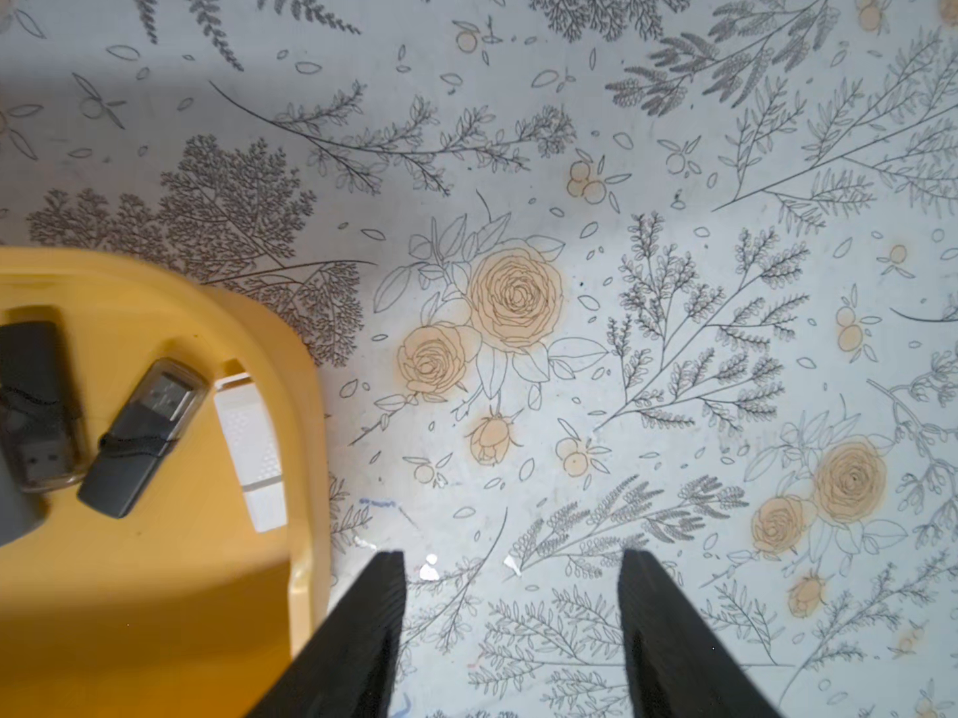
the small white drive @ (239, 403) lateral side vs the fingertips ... left
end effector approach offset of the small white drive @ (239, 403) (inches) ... 3
